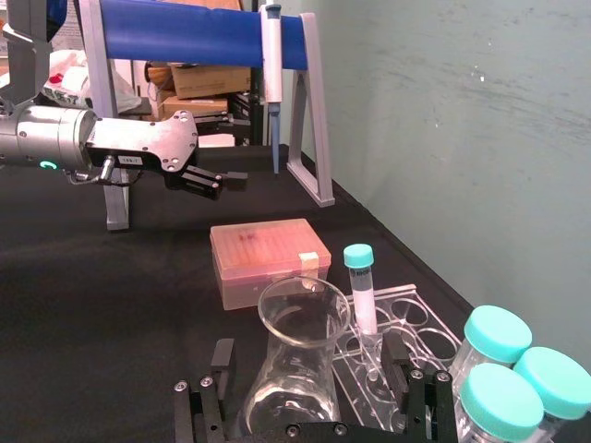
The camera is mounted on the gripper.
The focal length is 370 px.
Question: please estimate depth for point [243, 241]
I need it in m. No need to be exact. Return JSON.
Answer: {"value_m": 0.40}

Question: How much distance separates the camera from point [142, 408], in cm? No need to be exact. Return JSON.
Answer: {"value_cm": 28}

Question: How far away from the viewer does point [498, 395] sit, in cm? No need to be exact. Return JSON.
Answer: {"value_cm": 17}

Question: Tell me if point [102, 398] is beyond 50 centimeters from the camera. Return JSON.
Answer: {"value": false}

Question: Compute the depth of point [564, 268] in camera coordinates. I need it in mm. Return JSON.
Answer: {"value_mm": 571}

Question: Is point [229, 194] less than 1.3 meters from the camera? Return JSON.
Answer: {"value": true}

